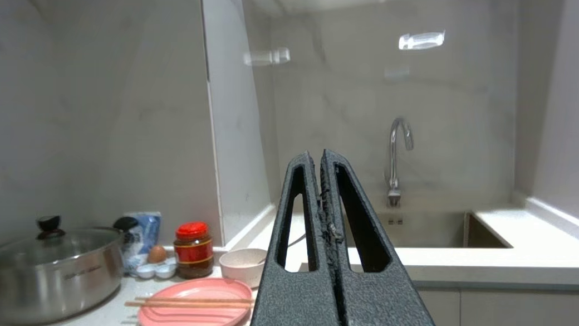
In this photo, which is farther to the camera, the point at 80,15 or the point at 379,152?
the point at 379,152

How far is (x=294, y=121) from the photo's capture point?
145.1cm

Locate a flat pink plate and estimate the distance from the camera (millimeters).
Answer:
[194,314], 636 millimeters

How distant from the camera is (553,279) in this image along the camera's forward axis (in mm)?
753

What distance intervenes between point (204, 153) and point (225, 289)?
12.67 inches

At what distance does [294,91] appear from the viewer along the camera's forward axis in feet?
4.70

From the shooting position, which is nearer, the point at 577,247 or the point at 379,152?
the point at 577,247

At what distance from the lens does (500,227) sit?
3.375ft

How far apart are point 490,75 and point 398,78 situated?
30.8cm

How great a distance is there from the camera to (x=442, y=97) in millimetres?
1313

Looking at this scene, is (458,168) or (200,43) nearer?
(200,43)

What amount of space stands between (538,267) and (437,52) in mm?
817

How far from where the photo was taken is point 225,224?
2.962 ft

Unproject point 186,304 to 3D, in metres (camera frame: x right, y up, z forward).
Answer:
(-0.191, -0.260, 0.652)

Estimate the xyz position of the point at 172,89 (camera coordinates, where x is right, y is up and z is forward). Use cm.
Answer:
(-27.6, 17.3, 85.2)

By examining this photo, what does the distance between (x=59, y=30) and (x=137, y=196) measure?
45.0cm

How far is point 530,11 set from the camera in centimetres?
117.6

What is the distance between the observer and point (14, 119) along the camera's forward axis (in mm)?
801

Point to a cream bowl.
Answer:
[243,266]
